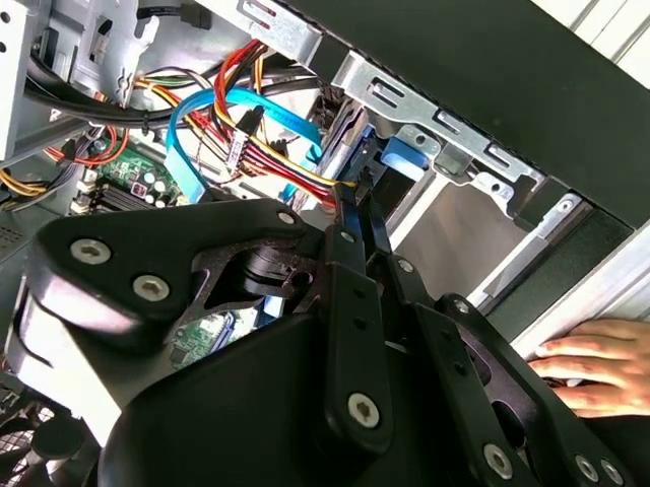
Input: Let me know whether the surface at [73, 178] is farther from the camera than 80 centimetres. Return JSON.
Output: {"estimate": false}
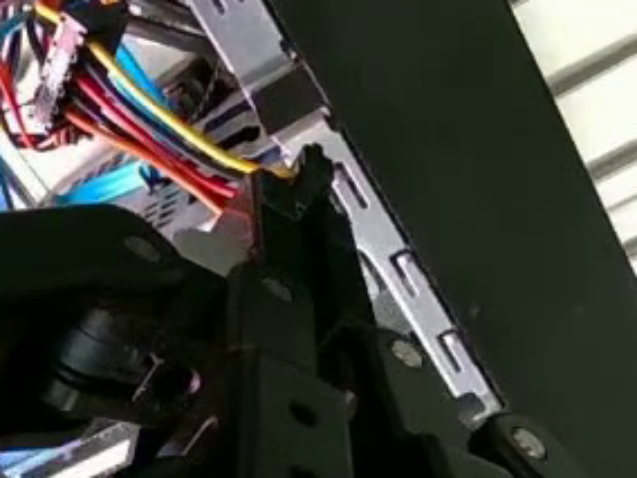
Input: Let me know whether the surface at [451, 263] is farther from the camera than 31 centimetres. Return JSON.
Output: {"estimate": false}
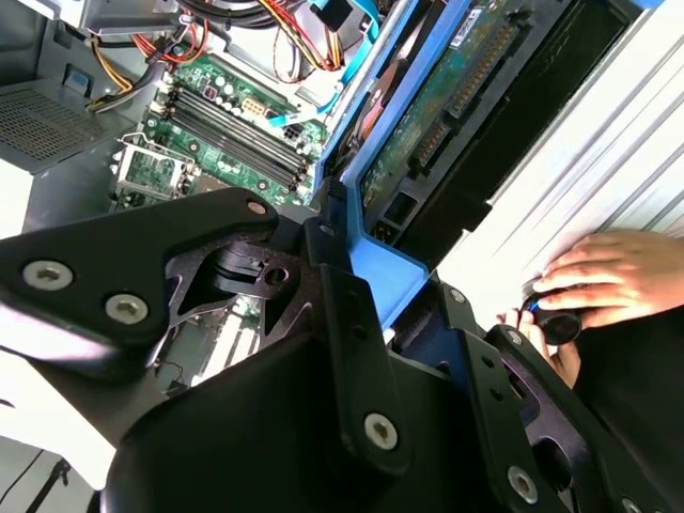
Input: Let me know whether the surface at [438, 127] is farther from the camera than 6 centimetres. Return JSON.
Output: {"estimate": true}
